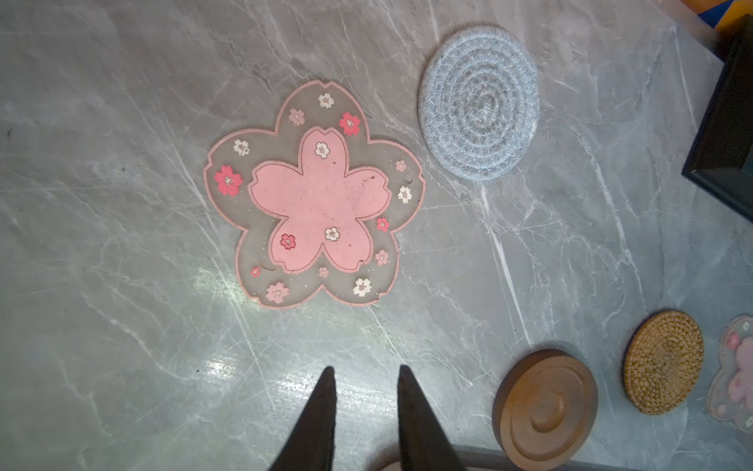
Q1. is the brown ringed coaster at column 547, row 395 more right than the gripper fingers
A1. Yes

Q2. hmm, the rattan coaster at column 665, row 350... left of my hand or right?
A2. Right

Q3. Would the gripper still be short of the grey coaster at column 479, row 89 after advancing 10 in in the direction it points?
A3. No

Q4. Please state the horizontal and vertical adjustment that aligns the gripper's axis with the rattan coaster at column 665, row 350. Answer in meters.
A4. Right: 0.316 m; down: 0.144 m

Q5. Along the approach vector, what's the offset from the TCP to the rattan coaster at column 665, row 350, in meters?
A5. 0.134 m

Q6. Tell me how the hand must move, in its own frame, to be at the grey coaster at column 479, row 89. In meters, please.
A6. Right: 0.086 m; up: 0.088 m; forward: 0.165 m

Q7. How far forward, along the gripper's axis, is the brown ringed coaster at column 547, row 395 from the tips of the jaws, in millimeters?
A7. 95 mm

